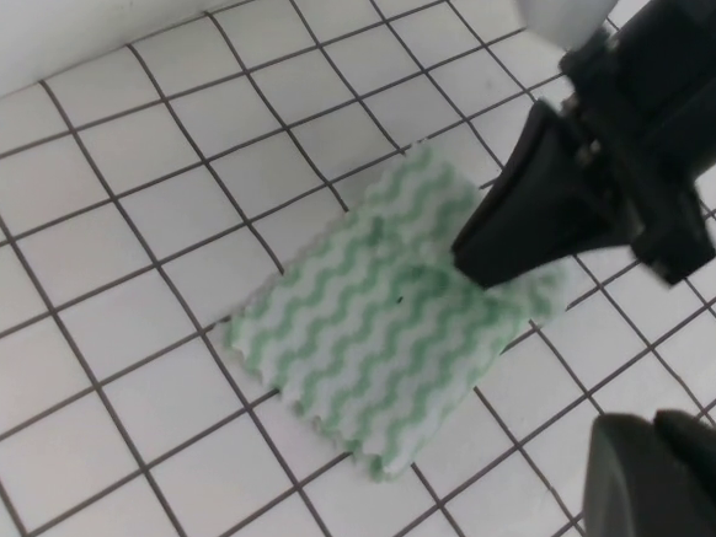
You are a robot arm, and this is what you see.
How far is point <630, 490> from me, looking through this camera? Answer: Looks like 8.6 cm.
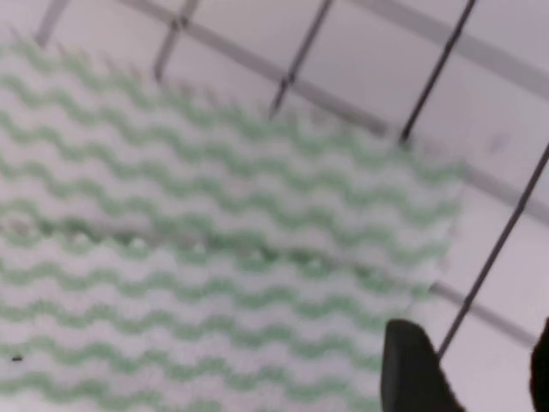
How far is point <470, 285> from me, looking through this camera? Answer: Looks like 18.7 cm.
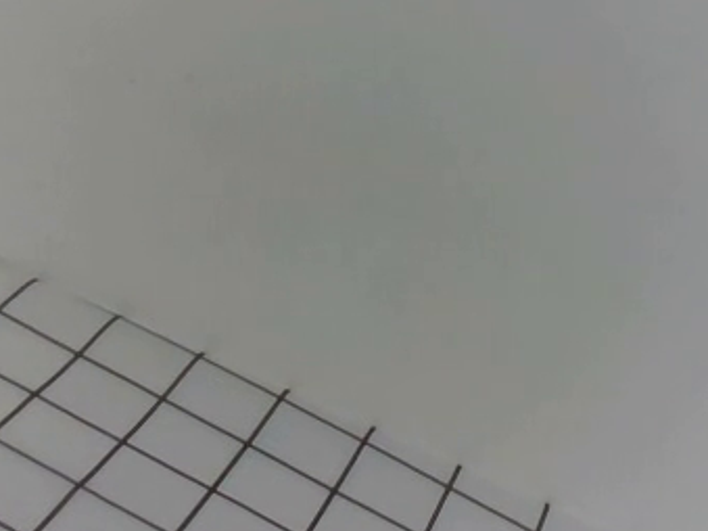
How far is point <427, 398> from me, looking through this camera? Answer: Looks like 60.4 cm.
